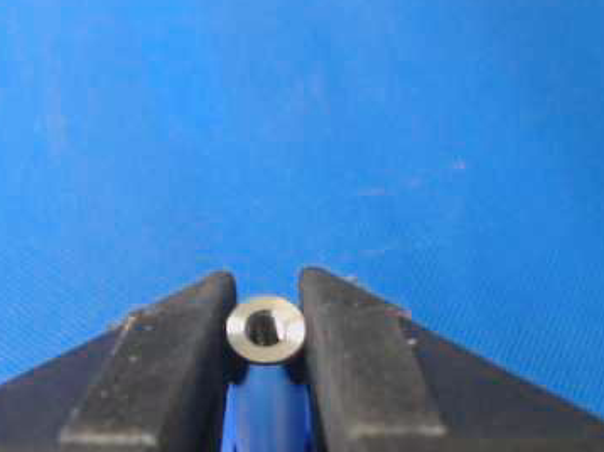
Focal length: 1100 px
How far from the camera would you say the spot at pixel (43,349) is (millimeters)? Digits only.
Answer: 231
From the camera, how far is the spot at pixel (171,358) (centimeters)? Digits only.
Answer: 11.0
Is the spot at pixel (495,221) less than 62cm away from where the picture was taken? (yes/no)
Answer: yes
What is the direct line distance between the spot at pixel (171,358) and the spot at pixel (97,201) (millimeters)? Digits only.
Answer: 149
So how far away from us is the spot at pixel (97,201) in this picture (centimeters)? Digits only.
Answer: 25.3
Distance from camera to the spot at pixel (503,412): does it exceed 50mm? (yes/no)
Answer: yes
